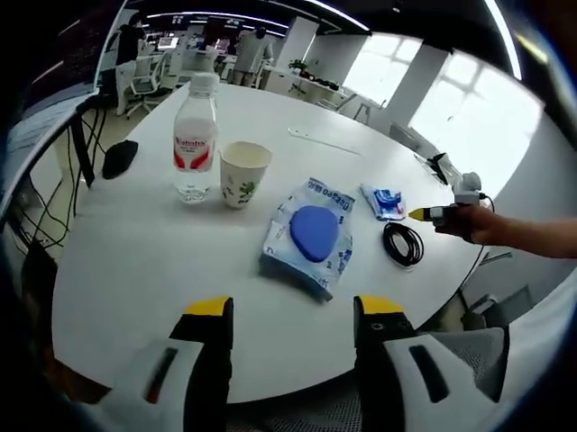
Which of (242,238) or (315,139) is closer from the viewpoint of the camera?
(242,238)

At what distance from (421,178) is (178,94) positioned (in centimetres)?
123.8

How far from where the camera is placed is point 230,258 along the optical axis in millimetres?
221

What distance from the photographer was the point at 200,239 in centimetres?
22.1

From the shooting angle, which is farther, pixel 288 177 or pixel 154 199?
pixel 288 177

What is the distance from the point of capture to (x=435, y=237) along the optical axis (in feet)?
1.545

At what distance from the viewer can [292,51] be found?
3.950m

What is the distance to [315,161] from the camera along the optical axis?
472 millimetres

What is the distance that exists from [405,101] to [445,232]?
325.9 centimetres

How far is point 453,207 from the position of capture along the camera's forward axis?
0.964 feet

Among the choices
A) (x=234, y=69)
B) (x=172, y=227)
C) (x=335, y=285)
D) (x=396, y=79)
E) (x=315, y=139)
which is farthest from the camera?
(x=396, y=79)

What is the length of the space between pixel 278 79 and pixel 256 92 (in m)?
2.343

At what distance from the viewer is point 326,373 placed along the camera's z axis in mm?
160

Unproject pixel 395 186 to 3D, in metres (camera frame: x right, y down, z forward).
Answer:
(0.349, -0.099, 0.588)

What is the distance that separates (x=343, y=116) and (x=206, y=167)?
1108 millimetres

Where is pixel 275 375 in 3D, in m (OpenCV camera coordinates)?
(-0.020, 0.167, 0.145)

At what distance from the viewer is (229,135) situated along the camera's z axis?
417 mm
